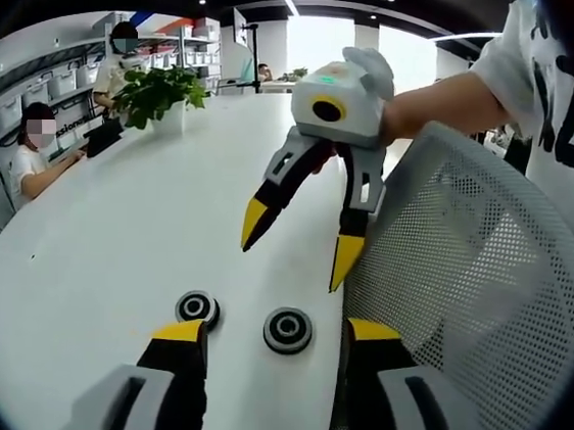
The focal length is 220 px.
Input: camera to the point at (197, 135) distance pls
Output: Around 0.675 metres
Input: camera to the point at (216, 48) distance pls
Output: Around 3.138 metres
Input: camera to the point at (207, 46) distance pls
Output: Around 2.939 metres
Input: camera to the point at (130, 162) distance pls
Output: Around 0.529 metres
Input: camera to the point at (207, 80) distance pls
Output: Around 3.233 metres
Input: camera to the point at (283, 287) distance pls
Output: Around 0.221 metres
